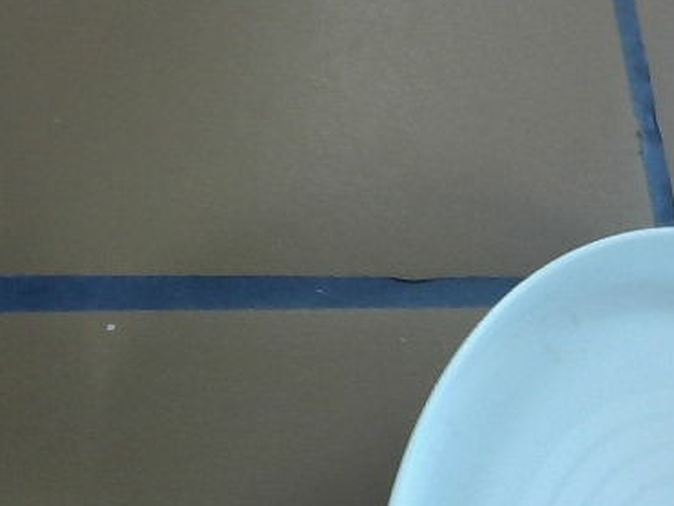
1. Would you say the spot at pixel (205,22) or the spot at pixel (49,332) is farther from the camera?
Looks like the spot at pixel (205,22).
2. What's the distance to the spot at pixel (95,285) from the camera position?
Its depth is about 9.2 in.
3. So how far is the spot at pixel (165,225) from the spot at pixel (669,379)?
~5.7 in
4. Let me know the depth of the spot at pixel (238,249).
9.8 in.
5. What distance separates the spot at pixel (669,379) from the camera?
The spot at pixel (669,379) sits about 8.8 in away.
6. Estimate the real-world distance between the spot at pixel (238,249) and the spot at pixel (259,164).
Estimated: 1.1 in.
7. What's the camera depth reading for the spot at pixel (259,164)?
I'd estimate 10.2 in.
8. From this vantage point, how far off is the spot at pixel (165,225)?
It's roughly 9.6 in from the lens.
